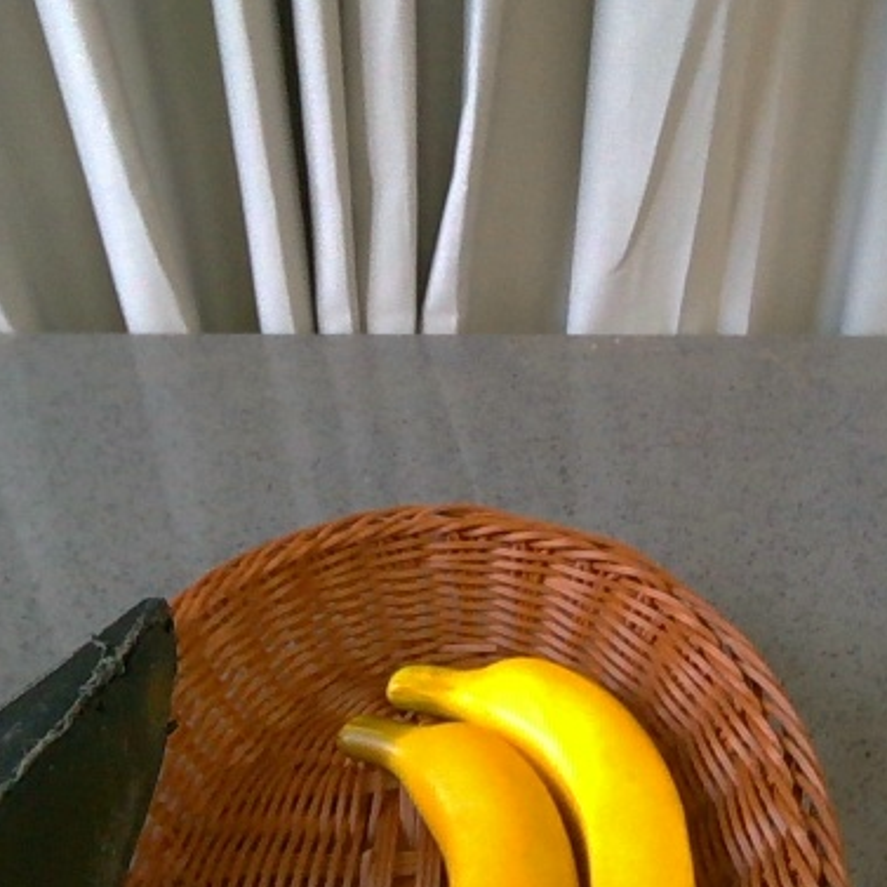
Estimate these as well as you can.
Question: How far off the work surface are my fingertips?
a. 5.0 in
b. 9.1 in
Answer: b. 9.1 in

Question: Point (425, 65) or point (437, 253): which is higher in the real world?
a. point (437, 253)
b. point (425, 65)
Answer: b. point (425, 65)

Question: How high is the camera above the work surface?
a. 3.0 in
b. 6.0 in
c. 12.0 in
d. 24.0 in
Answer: c. 12.0 in

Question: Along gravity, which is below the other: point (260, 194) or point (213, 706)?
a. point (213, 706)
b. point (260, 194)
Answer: a. point (213, 706)

